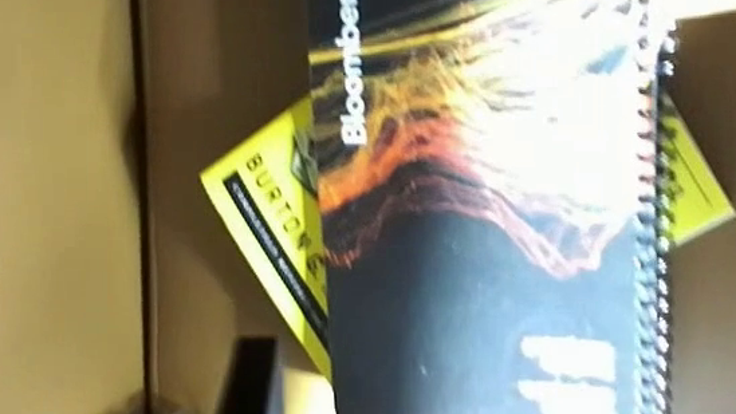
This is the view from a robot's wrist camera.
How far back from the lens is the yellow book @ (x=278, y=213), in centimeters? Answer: Its depth is about 47.2 cm.
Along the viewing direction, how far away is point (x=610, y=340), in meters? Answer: I'd say 0.421 m.
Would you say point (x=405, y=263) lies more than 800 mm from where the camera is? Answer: No.
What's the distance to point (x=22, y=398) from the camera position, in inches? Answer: I'd estimate 19.7 in.
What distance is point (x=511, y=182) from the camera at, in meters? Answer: That's 0.423 m.
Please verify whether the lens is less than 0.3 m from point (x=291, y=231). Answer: No.
